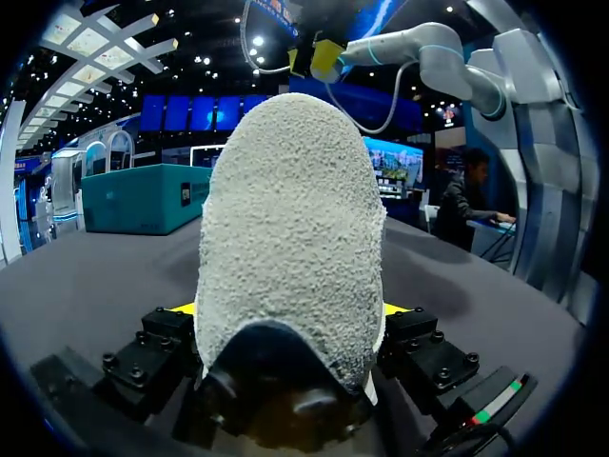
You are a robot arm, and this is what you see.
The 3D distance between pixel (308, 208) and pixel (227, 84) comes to 587 cm.
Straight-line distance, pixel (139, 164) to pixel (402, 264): 622 cm.
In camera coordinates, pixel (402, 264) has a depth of 26 cm.
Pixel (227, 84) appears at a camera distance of 411 cm.
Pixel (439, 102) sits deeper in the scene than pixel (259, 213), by 319 cm.
